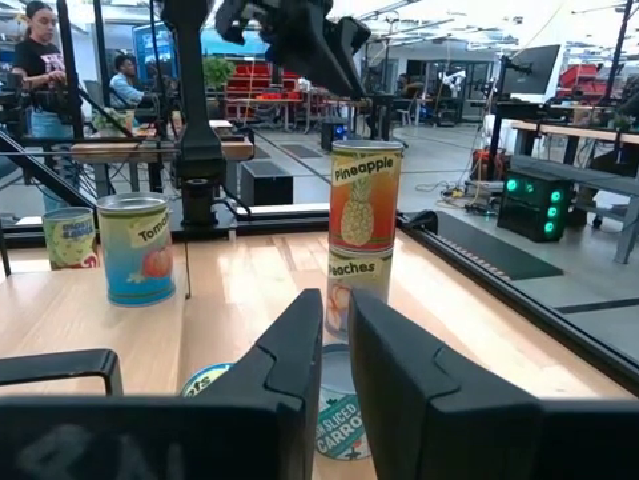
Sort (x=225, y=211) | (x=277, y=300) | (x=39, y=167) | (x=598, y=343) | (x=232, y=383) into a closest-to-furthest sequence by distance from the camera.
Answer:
1. (x=232, y=383)
2. (x=598, y=343)
3. (x=277, y=300)
4. (x=39, y=167)
5. (x=225, y=211)

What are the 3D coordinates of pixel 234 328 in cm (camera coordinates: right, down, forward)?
(-9.4, 9.7, 46.8)

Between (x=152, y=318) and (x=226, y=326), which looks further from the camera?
(x=226, y=326)

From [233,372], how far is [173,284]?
1.348 feet

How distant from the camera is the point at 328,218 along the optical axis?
83.8 centimetres

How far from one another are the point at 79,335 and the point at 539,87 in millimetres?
3191

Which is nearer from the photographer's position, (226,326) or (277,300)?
(226,326)

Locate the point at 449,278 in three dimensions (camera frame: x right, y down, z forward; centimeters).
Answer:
(18.1, 5.3, 61.2)

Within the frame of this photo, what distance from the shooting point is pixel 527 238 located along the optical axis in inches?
127.92

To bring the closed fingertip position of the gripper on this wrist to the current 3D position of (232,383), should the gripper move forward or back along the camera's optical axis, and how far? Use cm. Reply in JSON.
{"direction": "back", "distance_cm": 4.9}

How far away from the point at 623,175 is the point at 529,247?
76.1 cm

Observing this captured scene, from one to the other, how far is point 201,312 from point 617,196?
3719 mm

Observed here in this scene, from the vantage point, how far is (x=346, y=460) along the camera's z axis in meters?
0.302

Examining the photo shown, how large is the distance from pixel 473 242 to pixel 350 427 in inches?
119.69

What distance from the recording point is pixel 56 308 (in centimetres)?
40.4

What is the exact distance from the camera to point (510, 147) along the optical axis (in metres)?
3.591

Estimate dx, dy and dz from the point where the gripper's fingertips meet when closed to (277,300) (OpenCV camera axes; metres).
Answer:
(-0.058, 0.057, 0.426)

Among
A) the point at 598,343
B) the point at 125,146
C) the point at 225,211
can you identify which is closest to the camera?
the point at 598,343

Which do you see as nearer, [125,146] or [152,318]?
[152,318]

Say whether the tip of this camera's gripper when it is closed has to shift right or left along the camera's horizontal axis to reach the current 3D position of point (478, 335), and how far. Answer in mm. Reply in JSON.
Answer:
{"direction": "right", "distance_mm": 167}

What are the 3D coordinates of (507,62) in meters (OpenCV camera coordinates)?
(1.321, -1.251, 3.072)

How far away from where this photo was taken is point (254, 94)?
15.271ft

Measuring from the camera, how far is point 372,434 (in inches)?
3.37

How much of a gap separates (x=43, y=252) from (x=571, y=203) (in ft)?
11.107

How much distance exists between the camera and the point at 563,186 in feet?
10.015

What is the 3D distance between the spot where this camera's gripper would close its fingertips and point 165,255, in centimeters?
35.7

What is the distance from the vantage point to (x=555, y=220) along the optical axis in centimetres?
311.9
